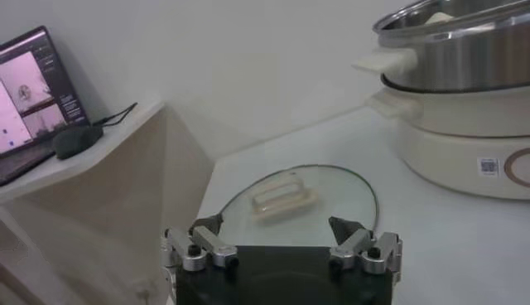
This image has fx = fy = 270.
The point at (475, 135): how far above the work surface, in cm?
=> 9.5 centimetres
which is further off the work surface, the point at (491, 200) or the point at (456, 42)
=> the point at (456, 42)
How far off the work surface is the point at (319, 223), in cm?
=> 0.0 centimetres
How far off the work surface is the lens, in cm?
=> 29.1 centimetres
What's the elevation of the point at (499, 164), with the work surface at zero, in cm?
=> 6.2 centimetres
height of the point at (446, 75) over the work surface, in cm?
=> 16.9 centimetres
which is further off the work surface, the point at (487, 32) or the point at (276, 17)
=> the point at (276, 17)
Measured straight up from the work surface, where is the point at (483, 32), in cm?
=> 20.8 centimetres
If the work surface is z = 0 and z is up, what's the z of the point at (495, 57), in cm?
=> 18.4 centimetres
